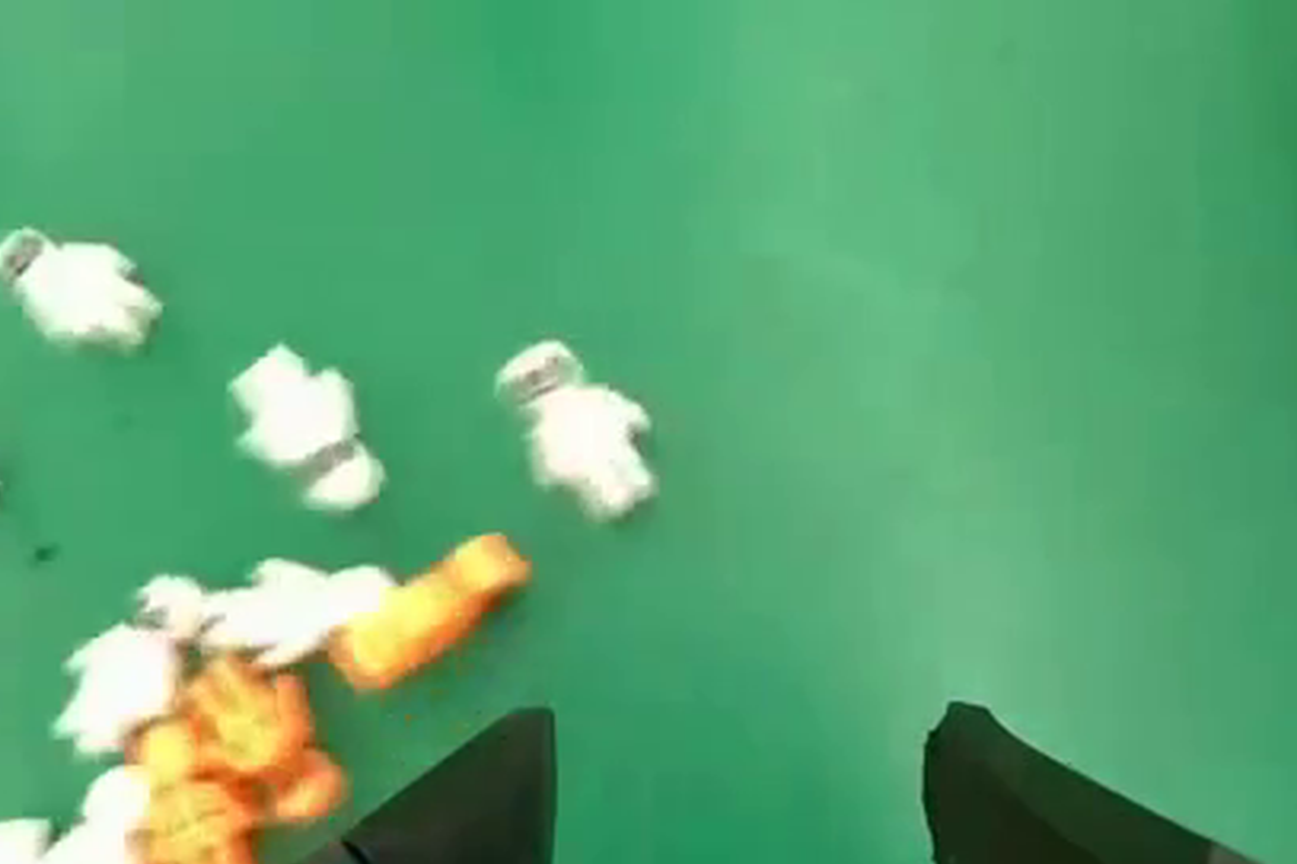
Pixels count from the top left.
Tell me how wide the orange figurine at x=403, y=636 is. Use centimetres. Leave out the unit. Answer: 1.5
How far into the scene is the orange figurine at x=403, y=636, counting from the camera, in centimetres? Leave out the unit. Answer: 18.7
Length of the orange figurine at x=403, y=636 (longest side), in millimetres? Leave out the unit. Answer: 39
